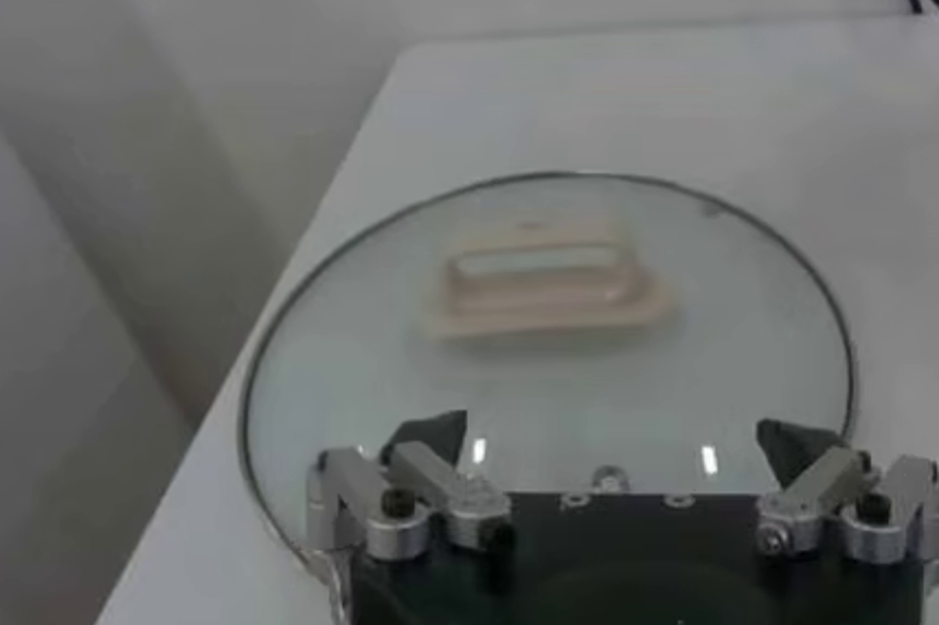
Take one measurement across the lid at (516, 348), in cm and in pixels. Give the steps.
Actual size: about 28.0 cm
Opposite edges: (247, 382), (837, 309)
Size in pixels = sqrt((837 - 247)^2 + (382 - 309)^2) = 594 px
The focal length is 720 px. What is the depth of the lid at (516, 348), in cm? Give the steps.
Distance = focal length * actual size / size in pixels = 720 * 28.0 / 594 = 33.9 cm
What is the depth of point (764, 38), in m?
0.595
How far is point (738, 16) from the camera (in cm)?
61.6
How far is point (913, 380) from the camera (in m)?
0.318
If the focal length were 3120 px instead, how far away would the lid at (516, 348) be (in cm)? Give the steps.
Distance = focal length * actual size / size in pixels = 3120 * 28.0 / 594 = 147.1 cm
